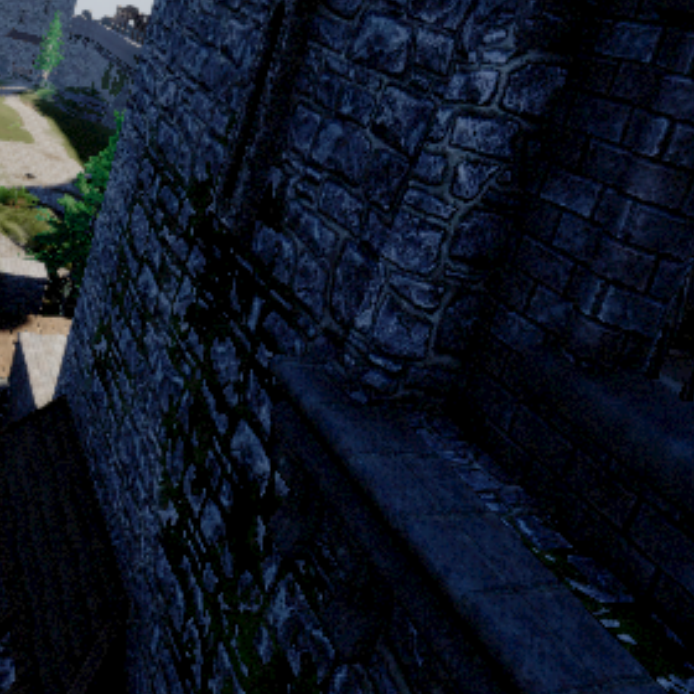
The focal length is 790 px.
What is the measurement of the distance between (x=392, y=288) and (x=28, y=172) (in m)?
64.4

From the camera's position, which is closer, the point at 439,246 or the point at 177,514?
the point at 439,246

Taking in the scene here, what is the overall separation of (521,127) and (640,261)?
1.08 m

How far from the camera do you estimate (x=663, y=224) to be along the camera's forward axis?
4.21 m

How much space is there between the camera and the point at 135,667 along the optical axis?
876cm

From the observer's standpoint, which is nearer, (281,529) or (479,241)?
(479,241)

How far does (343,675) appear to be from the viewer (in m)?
5.62

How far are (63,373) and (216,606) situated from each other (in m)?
6.59

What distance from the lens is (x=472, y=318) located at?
5.24 meters

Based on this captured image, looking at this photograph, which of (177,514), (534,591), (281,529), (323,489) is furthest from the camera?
(177,514)

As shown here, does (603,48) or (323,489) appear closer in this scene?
(603,48)

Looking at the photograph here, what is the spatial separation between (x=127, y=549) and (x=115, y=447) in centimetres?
132

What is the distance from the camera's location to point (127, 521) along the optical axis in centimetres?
939

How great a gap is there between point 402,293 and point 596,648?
215 cm

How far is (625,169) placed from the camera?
4.32 m

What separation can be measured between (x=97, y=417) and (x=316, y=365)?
6.17 metres

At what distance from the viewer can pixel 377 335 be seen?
5182 mm

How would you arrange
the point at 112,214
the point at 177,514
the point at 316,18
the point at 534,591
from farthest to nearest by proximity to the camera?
1. the point at 112,214
2. the point at 177,514
3. the point at 316,18
4. the point at 534,591

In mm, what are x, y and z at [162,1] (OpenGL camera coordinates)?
(-2608, 4879, -10374)

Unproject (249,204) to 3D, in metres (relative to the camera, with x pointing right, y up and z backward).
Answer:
(-0.92, 1.36, -7.27)

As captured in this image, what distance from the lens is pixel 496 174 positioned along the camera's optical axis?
4787mm

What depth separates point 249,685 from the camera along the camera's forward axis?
669 centimetres

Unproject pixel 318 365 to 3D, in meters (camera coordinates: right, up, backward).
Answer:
(-0.21, -0.08, -5.55)
